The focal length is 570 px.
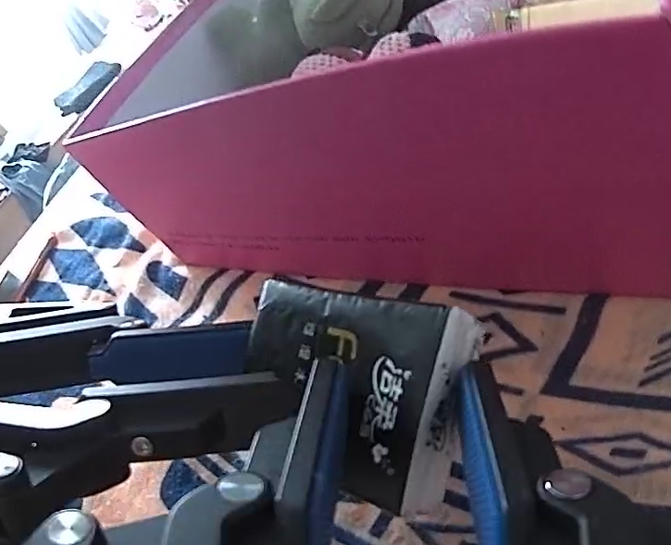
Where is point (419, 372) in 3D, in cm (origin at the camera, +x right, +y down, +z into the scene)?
(1.7, 2.1, 11.6)

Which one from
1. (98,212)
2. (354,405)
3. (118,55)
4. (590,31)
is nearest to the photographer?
(590,31)

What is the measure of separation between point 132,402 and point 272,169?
108 mm

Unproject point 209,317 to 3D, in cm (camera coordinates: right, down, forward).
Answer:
(-6.7, 2.4, 29.6)

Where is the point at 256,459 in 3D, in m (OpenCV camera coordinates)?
(-0.014, 0.031, 0.091)

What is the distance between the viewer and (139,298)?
343 millimetres

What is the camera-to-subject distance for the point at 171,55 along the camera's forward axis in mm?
328

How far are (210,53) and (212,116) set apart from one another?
0.615 ft

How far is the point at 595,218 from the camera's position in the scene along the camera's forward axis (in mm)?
150

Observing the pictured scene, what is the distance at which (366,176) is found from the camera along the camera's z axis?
18.2 centimetres

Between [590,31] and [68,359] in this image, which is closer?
[590,31]

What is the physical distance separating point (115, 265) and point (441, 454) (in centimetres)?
33.2

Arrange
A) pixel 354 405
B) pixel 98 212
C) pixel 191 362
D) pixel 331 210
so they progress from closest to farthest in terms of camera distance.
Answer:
1. pixel 354 405
2. pixel 191 362
3. pixel 331 210
4. pixel 98 212

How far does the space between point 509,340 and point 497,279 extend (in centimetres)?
2.4

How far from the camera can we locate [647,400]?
0.151m

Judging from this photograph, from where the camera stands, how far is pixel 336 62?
26.7 cm

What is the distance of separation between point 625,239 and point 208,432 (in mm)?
126

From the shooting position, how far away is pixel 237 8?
1.110ft

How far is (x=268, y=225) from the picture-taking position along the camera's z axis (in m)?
0.243

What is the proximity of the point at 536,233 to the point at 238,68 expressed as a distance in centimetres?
24.3

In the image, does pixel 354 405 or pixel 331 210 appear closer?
pixel 354 405

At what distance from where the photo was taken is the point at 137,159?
0.245 m

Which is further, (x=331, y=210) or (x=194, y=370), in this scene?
(x=331, y=210)
